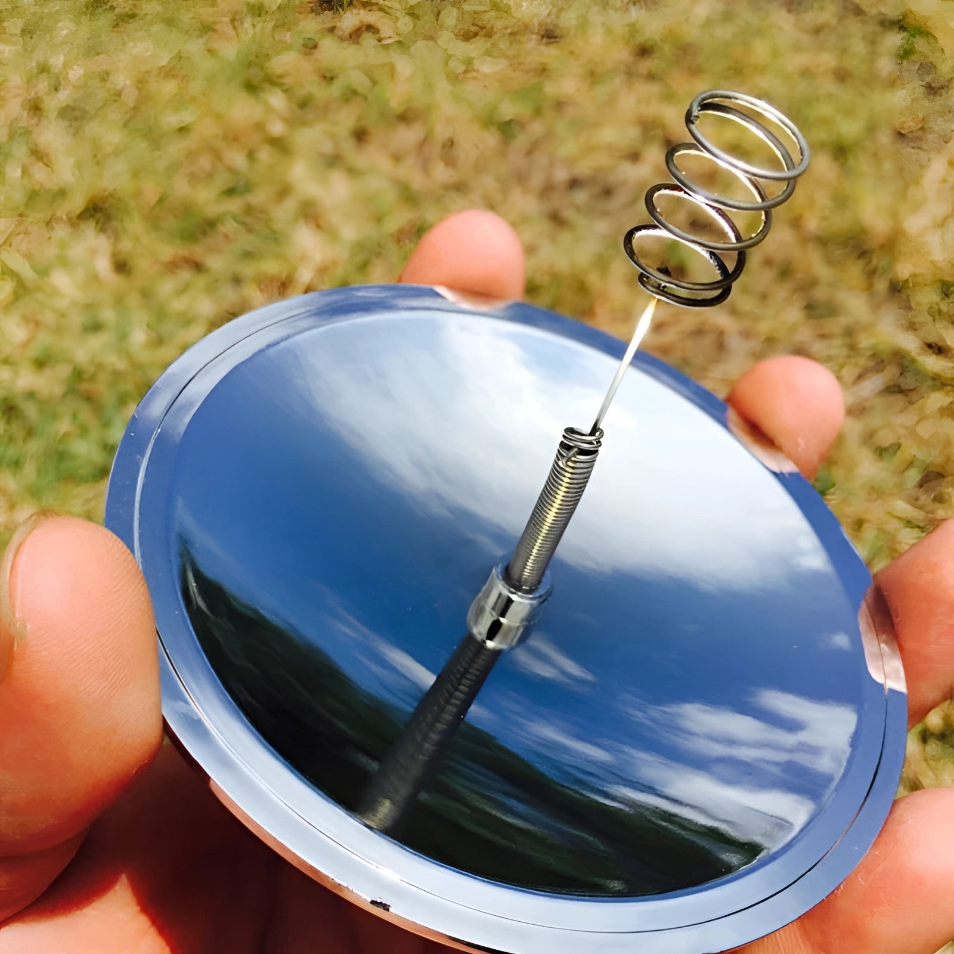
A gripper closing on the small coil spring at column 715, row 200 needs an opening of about 14 millimeters.
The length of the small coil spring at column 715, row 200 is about 26 millimeters.
